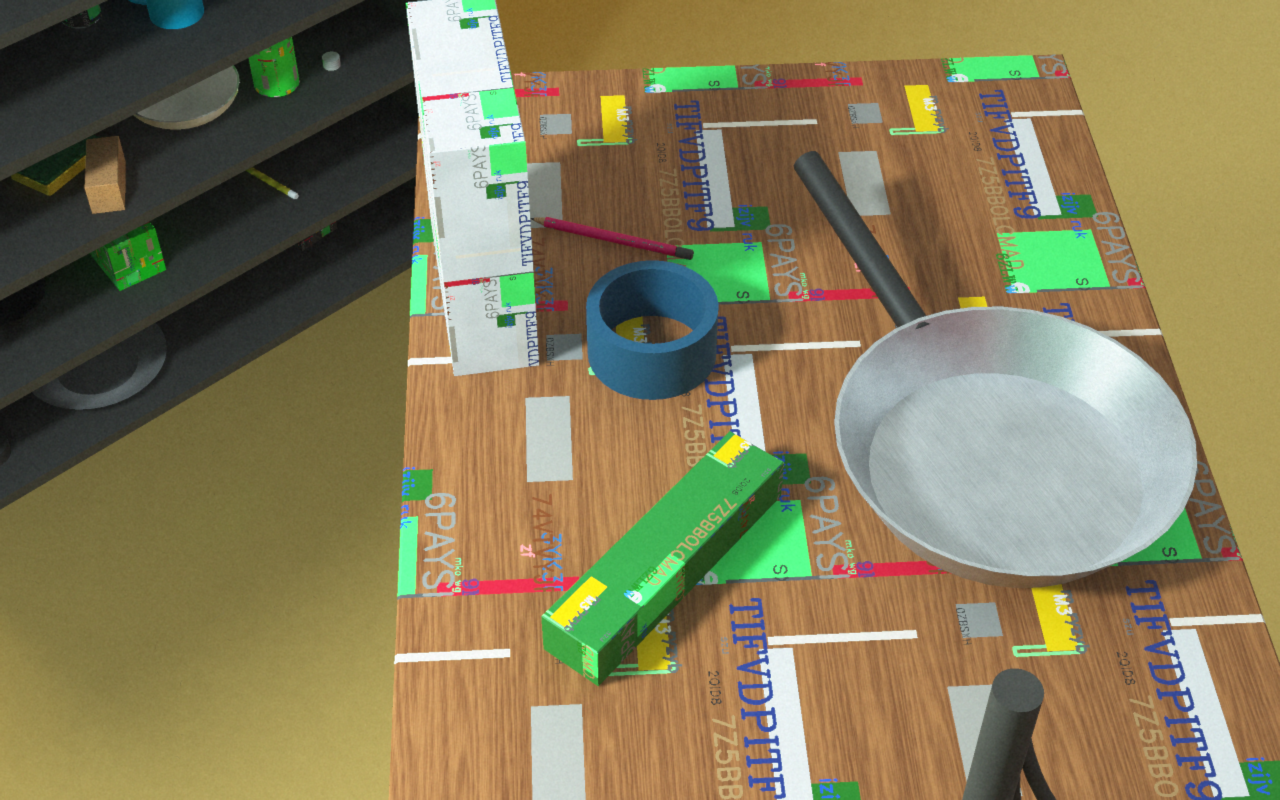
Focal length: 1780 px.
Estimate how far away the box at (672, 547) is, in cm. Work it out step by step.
Actual size ≈ 20.0 cm
Opposite edges: (560, 660), (767, 453)
Size in the image = sqrt((767 - 560)^2 + (660 - 453)^2) = 293 px
Depth = focal length * actual size / size in the image = 1780 * 20.0 / 293 = 121.5 cm
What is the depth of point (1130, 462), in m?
1.229
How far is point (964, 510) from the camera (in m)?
1.200
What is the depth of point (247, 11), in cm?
228.7
